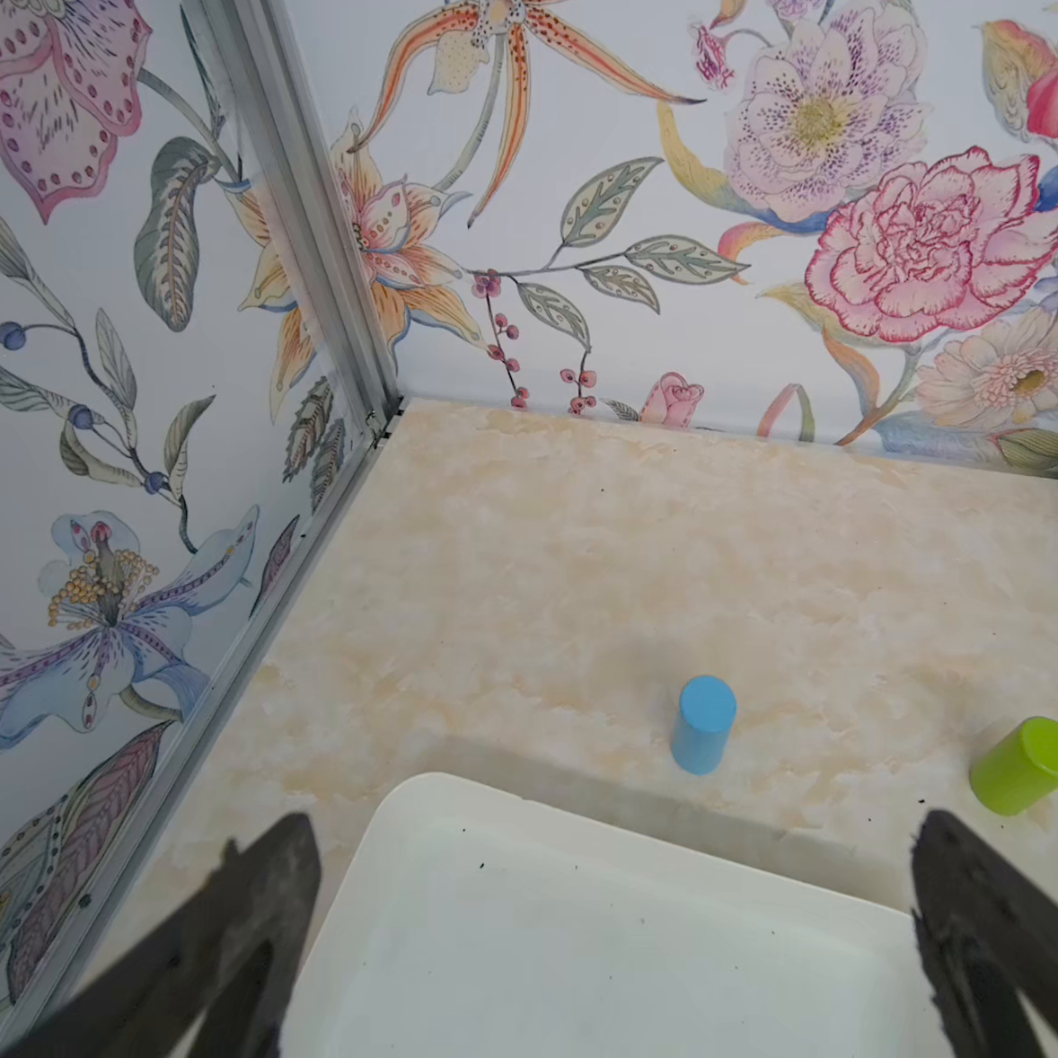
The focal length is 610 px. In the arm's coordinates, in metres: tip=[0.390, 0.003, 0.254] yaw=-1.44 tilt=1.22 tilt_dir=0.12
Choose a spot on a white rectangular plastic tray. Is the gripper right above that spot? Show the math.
White rectangular plastic tray: pixel (530, 932)
Where the gripper would land: (606, 1019)
Gap right in the image ≈ -0.037 m
Gap up in the image ≈ 0.031 m
Image right, in the arm's axes = (cos(yaw), sin(yaw)) = (cos(-1.44), sin(-1.44)) = (0.130, -0.991)
Image up, in the arm's axes = (-sin(yaw), cos(yaw)) = (0.991, 0.130)
Move = gap right · image right + gap up · image up = -0.037 · (0.130, -0.991) + 0.031 · (0.991, 0.130) = (0.026, 0.041) m
New position = tip + move = (0.390, 0.003) + (0.026, 0.041) = (0.416, 0.044) m
Distance to move = √(0.026² + 0.041²) = 0.049 m
Lined up (within 0.02 m)? 0.049 ≥ 0.02, so no
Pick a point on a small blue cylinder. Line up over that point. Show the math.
Small blue cylinder: pixel (709, 700)
Where the gripper would land: (606, 1019)
Gap right in the image ≈ 0.052 m
Gap up in the image ≈ 0.116 m
Image right, in the arm's axes = (cos(yaw), sin(yaw)) = (cos(-1.44), sin(-1.44)) = (0.130, -0.991)
Image up, in the arm's axes = (-sin(yaw), cos(yaw)) = (0.991, 0.130)
Move = gap right · image right + gap up · image up = 0.052 · (0.130, -0.991) + 0.116 · (0.991, 0.130) = (0.122, -0.036) m
New position = tip + move = (0.390, 0.003) + (0.122, -0.036) = (0.512, -0.033) m
Distance to move = √(0.122² + (-0.036)²) = 0.127 m
Lined up before the move (within 0.02 m)? 0.127 ≥ 0.02, so no
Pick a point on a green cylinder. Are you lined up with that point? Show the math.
Green cylinder: pixel (1033, 760)
Where the gripper would land: (606, 1019)
Gap right in the image ≈ 0.208 m
Gap up in the image ≈ 0.088 m
Image right, in the arm's axes = (cos(yaw), sin(yaw)) = (cos(-1.44), sin(-1.44)) = (0.130, -0.991)
Image up, in the arm's axes = (-sin(yaw), cos(yaw)) = (0.991, 0.130)
Move = gap right · image right + gap up · image up = 0.208 · (0.130, -0.991) + 0.088 · (0.991, 0.130) = (0.114, -0.195) m
New position = tip + move = (0.390, 0.003) + (0.114, -0.195) = (0.504, -0.192) m
Distance to move = √(0.114² + (-0.195)²) = 0.226 m
Lined up (within 0.02 m)? 0.226 ≥ 0.02, so no
